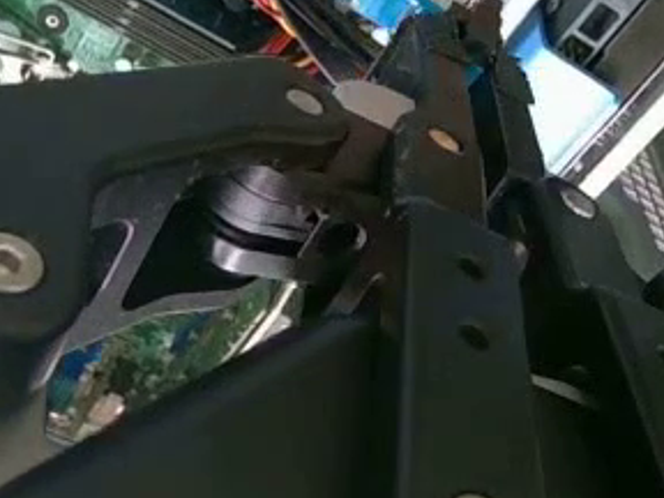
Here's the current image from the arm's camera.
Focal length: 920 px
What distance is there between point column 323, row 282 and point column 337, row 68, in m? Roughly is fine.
0.16 meters
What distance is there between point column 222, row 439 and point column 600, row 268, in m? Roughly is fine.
0.06 meters
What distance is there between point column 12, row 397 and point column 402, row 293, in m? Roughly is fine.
0.03 meters
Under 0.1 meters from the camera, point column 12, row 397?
yes
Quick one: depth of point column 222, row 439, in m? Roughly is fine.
0.07 meters
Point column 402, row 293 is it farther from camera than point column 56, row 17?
no
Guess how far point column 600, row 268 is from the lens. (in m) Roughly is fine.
0.11 meters
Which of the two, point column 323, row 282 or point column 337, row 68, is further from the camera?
point column 337, row 68
